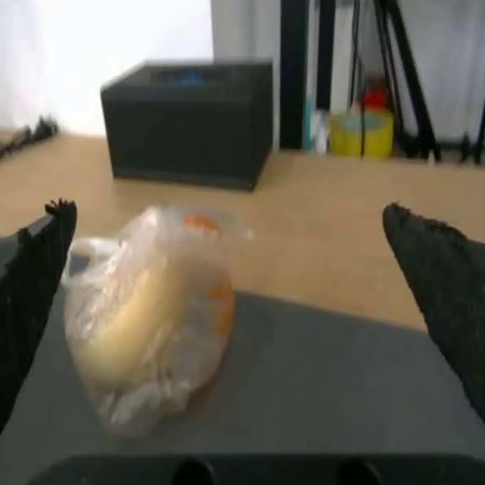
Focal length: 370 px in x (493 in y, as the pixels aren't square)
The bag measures 106 millimetres across.
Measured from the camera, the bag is 221 millimetres away.
